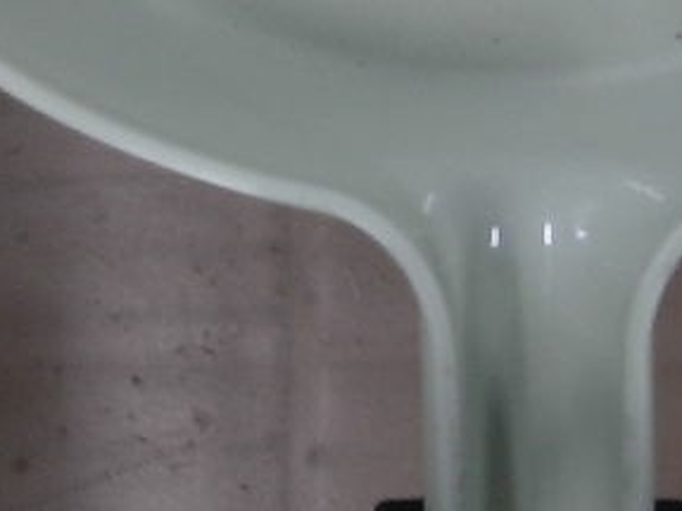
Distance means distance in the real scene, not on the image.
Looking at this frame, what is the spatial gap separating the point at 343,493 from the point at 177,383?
0.191 ft

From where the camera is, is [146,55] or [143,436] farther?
[143,436]

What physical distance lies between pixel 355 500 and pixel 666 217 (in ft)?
0.645

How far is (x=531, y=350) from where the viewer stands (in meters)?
0.154

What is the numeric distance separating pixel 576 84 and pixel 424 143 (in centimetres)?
3.8

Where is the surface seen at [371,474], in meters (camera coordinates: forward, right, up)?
(0.331, 0.009, -0.064)

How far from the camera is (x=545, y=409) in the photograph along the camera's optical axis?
152mm

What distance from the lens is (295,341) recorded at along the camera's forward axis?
1.066ft

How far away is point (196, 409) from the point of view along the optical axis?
0.331 m

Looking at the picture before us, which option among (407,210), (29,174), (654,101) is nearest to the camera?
(407,210)

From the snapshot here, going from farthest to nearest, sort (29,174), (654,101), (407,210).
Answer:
(29,174) → (654,101) → (407,210)

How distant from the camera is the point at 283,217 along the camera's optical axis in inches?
12.55

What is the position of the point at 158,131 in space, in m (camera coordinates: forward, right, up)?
(0.169, -0.027, 0.019)

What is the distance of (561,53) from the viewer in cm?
20.8

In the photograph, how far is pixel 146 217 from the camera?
1.054 ft

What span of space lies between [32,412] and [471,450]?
0.700ft

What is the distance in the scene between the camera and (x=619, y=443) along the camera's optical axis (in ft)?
0.487

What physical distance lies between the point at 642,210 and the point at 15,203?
21.3 cm

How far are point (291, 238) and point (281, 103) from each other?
0.126 m

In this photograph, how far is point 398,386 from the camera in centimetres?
32.6

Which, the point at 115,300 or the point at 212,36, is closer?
the point at 212,36

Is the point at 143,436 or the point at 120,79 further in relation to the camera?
the point at 143,436

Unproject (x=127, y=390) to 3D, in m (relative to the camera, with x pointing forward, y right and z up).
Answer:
(0.331, -0.061, -0.039)
